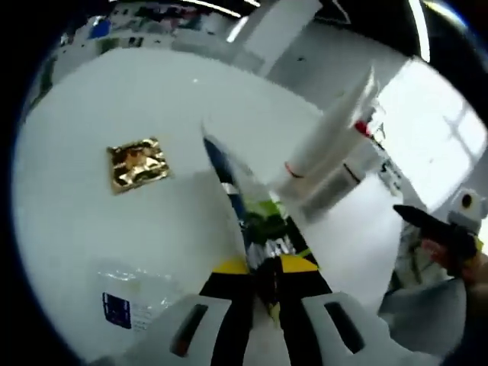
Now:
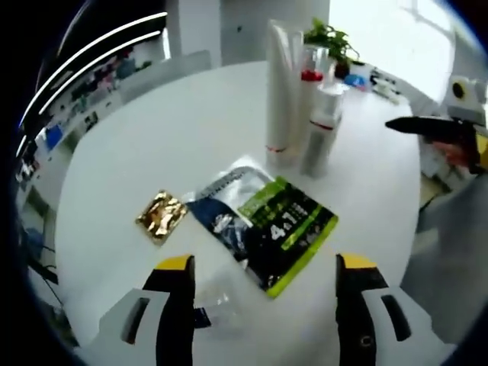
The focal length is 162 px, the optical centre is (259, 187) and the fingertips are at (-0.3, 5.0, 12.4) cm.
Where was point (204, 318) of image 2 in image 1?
[126, 316]
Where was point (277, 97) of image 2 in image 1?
[326, 131]
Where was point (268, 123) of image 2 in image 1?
[302, 144]
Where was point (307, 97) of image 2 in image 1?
[349, 145]
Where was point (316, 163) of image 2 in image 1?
[324, 206]
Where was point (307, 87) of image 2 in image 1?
[356, 136]
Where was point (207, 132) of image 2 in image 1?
[230, 121]
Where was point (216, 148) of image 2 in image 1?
[231, 139]
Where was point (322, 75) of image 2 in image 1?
[369, 135]
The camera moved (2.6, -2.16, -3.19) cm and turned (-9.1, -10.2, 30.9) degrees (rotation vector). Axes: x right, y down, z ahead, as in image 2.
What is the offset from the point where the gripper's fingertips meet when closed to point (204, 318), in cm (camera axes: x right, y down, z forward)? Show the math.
Match in image 1: (126, 316)
Lens distortion: noticeable, but triangulation still works here
Without the rotation = (126, 316) rotated by (9.1, 10.2, -30.9) degrees = (239, 304)
Shift in x = 239 - 204 = 35 px
Pixels from centre = 239 - 259 = -20 px
Depth = (focal length * move right - pixels from centre * move ahead) / shift = (162 * 2.6 - (-20) * (-3.19)) / 35 = (421.2 - 63.8) / 35 = 357.4 / 35 = 10.2 cm
Right of the camera ~ -4.9 cm
Down from the camera ~ 11.6 cm
From the fingertips = (right, down, depth) - fingertips = (-4.9, 11.6, 10.2) - (-0.3, 5.0, 12.4) = (-4.6, 6.6, -2.2) cm
Would the fingertips close on that exact spot? no
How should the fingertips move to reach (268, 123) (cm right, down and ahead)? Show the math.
Match in image 1: (302, 144)
Lens distortion: small
Without the rotation = (302, 144) rotated by (9.1, 10.2, -30.9) degrees = (298, 86)
Shift in y = 86 - 123 = -37 px
Pixels from centre = 86 - 187 = -101 px
Depth = (focal length * move down - pixels from centre * move ahead) / shift = (162 * (-2.16) - (-101) * (-3.19)) / (-37) = (-349.92 - 322.19) / (-37) = -672.11 / (-37) = 18.2 cm
Right of the camera ~ 1.0 cm
Down from the camera ~ -7.6 cm
From the fingertips = (right, down, depth) - fingertips = (1.0, -7.6, 18.2) - (-0.3, 5.0, 12.4) = (1.3, -12.6, 5.8) cm
Would the fingertips close on that exact spot? no
